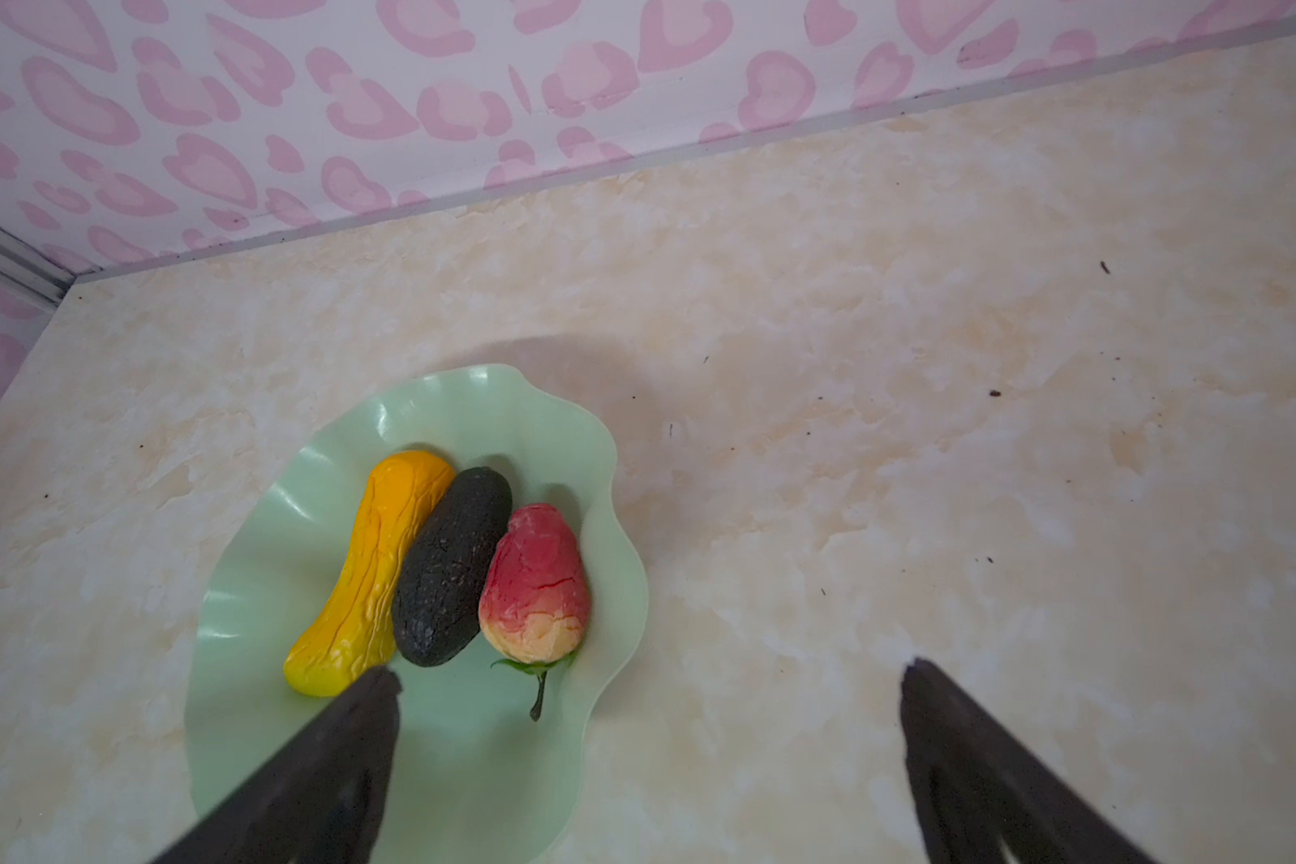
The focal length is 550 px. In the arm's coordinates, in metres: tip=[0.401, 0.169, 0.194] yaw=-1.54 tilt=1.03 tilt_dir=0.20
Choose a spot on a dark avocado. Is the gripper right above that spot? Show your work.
Dark avocado: at (451, 569)
Going straight down, the gripper lands at: (747, 714)
Gap right in the picture ~ -0.130 m
Gap up in the picture ~ 0.057 m
Picture right, in the arm's axes = (cos(yaw), sin(yaw)) = (cos(-1.54), sin(-1.54)) = (0.031, -1.000)
Picture up, in the arm's axes = (-sin(yaw), cos(yaw)) = (1.000, 0.031)
Move = gap right * picture right + gap up * picture up = -0.130 * (0.031, -1.000) + 0.057 * (1.000, 0.031) = (0.053, 0.132) m
Goal = tip + move = (0.401, 0.169) + (0.053, 0.132) = (0.454, 0.301) m
Length of the move = sqrt(0.053**2 + 0.132**2) = 0.142 m
Lined up (within 0.02 m)? 0.142 >= 0.02, so no
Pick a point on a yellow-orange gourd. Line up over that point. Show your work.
Yellow-orange gourd: at (367, 578)
Going straight down, the gripper lands at: (747, 714)
Gap right in the picture ~ -0.179 m
Gap up in the picture ~ 0.057 m
Picture right, in the arm's axes = (cos(yaw), sin(yaw)) = (cos(-1.54), sin(-1.54)) = (0.031, -1.000)
Picture up, in the arm's axes = (-sin(yaw), cos(yaw)) = (1.000, 0.031)
Move = gap right * picture right + gap up * picture up = -0.179 * (0.031, -1.000) + 0.057 * (1.000, 0.031) = (0.051, 0.181) m
Goal = tip + move = (0.401, 0.169) + (0.051, 0.181) = (0.452, 0.350) m
Length of the move = sqrt(0.051**2 + 0.181**2) = 0.188 m
Lined up already (within 0.02 m)? 0.188 >= 0.02, so no
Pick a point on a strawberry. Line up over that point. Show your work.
Strawberry: at (536, 582)
Going straight down, the gripper lands at: (747, 714)
Gap right in the picture ~ -0.085 m
Gap up in the picture ~ 0.049 m
Picture right, in the arm's axes = (cos(yaw), sin(yaw)) = (cos(-1.54), sin(-1.54)) = (0.031, -1.000)
Picture up, in the arm's axes = (-sin(yaw), cos(yaw)) = (1.000, 0.031)
Move = gap right * picture right + gap up * picture up = -0.085 * (0.031, -1.000) + 0.049 * (1.000, 0.031) = (0.046, 0.087) m
Goal = tip + move = (0.401, 0.169) + (0.046, 0.087) = (0.447, 0.256) m
Length of the move = sqrt(0.046**2 + 0.087**2) = 0.098 m
Lined up already (within 0.02 m)? 0.098 >= 0.02, so no
